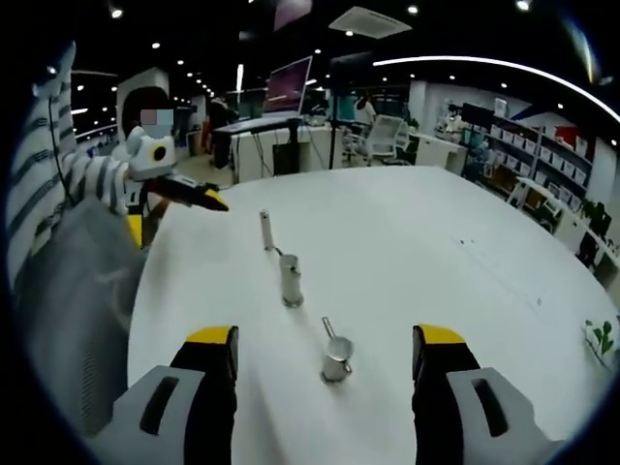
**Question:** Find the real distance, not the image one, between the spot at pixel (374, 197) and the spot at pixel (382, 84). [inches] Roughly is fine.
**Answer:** 224 in

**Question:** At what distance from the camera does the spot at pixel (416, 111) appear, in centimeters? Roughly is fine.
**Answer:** 438 cm

